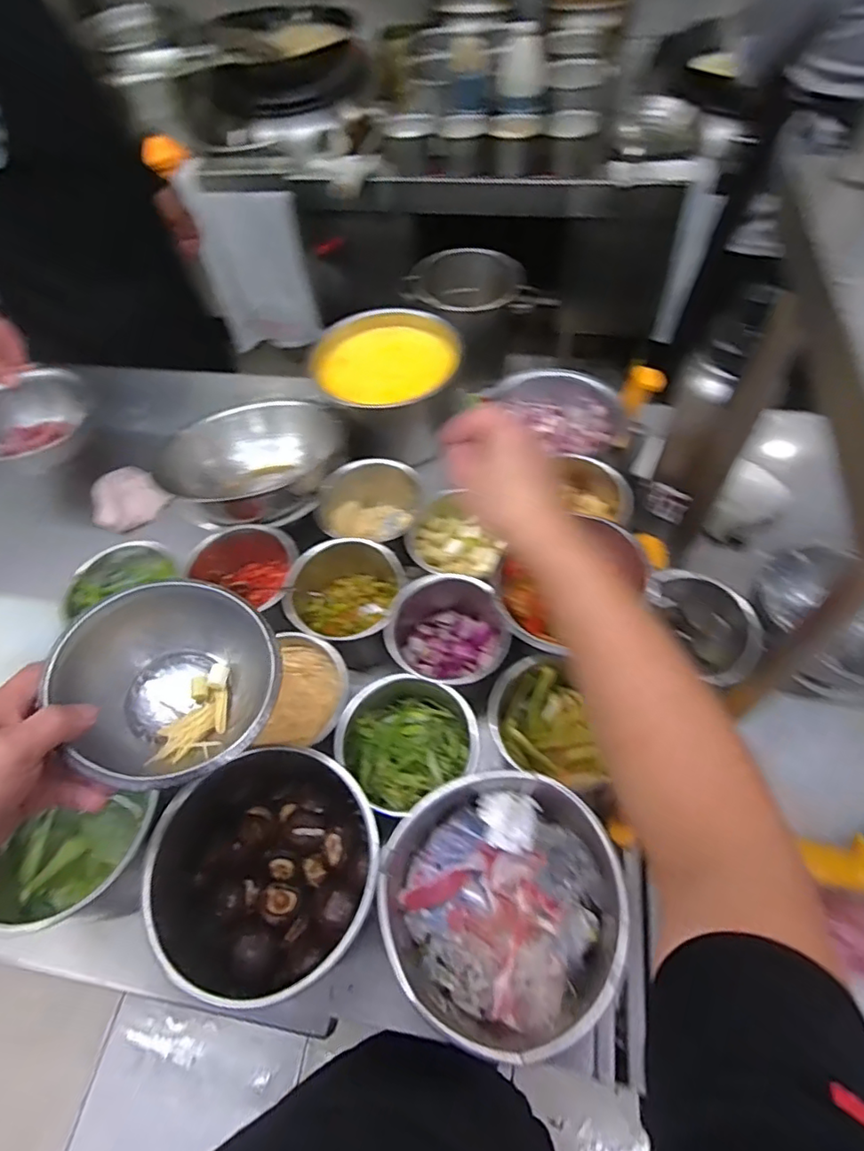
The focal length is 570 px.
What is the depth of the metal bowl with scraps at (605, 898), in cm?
44.0
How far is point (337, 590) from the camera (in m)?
0.58
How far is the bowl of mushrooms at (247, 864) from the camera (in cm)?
46.1
